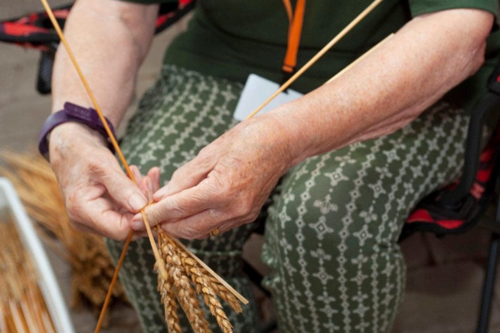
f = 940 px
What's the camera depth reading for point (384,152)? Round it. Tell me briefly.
93 cm, roughly.
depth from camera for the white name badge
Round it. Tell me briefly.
Approximately 100 cm.
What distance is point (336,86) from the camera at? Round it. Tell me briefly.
I'd say 85 cm.
